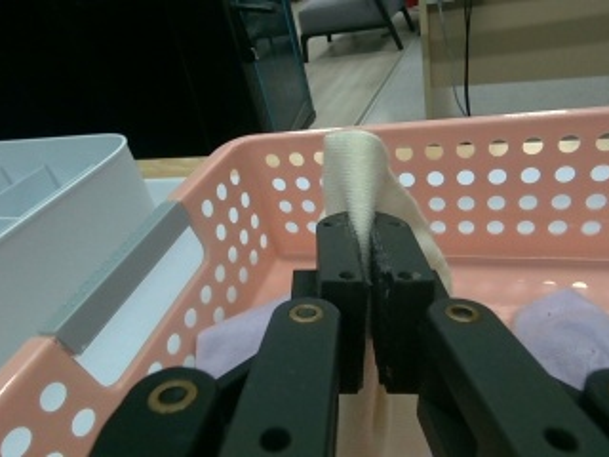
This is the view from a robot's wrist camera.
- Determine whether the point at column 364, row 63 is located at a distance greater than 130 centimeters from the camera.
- yes
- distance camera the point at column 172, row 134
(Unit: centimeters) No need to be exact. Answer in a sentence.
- The point at column 172, row 134 has a depth from the camera of 147 centimeters.
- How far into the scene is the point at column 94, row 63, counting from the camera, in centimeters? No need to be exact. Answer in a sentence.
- In camera coordinates, the point at column 94, row 63 has a depth of 137 centimeters.
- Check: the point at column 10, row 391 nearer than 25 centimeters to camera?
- yes
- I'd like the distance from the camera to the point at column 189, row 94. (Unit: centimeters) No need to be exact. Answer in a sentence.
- Looking through the camera, the point at column 189, row 94 is about 137 centimeters away.
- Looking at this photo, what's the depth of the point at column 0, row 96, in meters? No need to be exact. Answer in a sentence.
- The range from the camera to the point at column 0, row 96 is 1.19 meters.
